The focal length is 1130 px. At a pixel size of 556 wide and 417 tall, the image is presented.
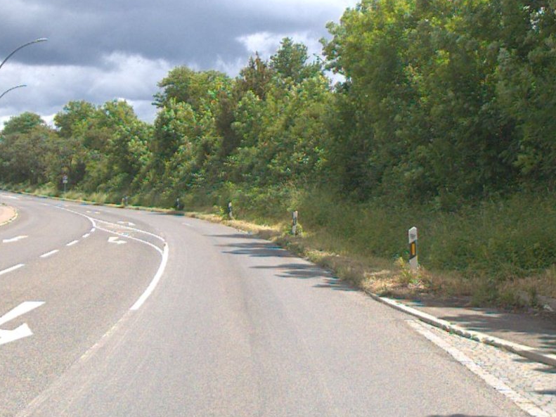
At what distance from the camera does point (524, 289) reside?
57.5ft

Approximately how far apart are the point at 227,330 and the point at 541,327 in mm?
3703

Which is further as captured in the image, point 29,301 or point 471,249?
point 471,249

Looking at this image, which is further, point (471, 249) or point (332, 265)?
point (332, 265)

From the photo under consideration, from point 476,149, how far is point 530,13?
11.1 feet

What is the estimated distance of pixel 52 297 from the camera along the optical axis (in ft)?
55.2

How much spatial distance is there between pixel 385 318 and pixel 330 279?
6.42 meters

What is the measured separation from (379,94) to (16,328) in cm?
2141

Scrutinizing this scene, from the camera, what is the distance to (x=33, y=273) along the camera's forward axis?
21.3 meters

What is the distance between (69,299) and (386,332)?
5.55 meters

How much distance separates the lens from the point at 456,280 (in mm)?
18496

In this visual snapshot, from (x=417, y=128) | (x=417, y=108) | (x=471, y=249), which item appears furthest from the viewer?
(x=417, y=128)

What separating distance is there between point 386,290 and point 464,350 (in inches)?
241

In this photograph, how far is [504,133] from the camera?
25826 mm

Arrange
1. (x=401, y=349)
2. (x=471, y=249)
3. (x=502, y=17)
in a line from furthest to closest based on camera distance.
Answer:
1. (x=502, y=17)
2. (x=471, y=249)
3. (x=401, y=349)

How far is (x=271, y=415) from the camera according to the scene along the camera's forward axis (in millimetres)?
8077

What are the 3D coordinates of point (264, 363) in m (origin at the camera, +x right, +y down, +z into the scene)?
(-0.13, 1.37, 10.54)

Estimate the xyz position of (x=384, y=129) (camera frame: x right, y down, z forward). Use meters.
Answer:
(3.02, -2.15, 32.29)

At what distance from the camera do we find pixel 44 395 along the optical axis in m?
8.81

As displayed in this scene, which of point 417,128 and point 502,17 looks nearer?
point 502,17

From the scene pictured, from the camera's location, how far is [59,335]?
12476 millimetres

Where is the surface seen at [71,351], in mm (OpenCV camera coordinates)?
(-2015, 1326, 11063)

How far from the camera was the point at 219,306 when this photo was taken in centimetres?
1595
